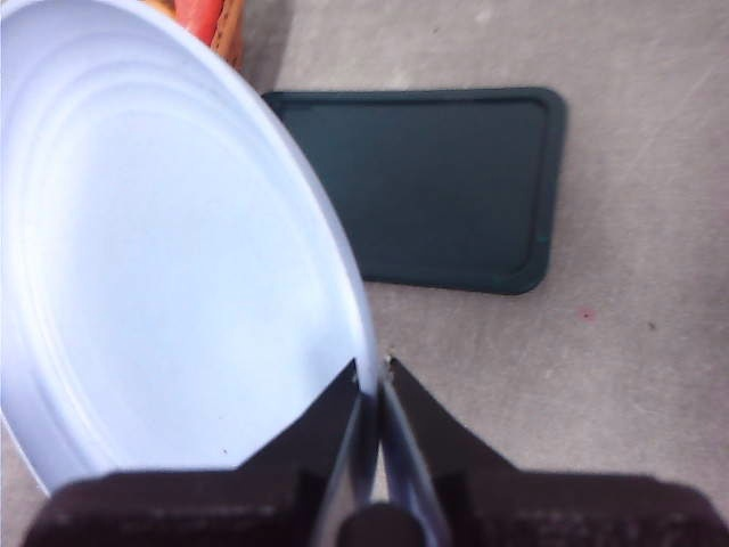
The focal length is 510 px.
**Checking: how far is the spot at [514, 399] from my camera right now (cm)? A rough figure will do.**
32 cm.

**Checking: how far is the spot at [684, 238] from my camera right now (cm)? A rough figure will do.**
33 cm.

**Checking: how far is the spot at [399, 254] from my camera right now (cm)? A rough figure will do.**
38 cm.

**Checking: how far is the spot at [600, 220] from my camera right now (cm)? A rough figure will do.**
35 cm.

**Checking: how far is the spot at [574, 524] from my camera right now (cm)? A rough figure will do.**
5 cm.

